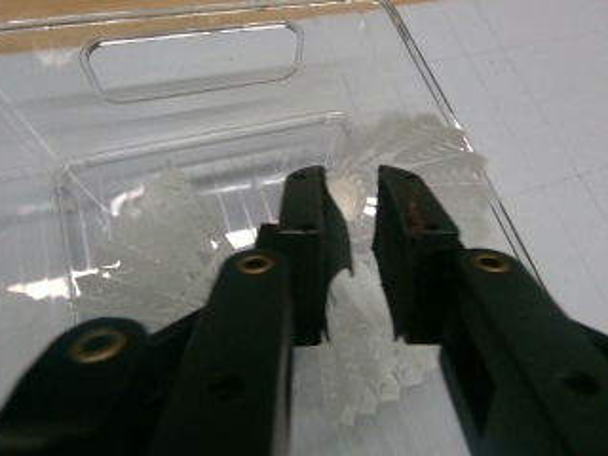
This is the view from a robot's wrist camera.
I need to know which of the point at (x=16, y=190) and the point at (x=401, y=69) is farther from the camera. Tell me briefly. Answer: The point at (x=401, y=69) is more distant.
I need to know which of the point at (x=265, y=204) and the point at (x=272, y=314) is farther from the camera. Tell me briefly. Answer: The point at (x=265, y=204) is more distant.
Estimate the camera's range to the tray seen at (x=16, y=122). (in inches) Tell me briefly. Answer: Somewhere near 8.3 inches.
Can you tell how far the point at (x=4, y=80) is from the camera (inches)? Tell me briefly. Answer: About 8.6 inches.
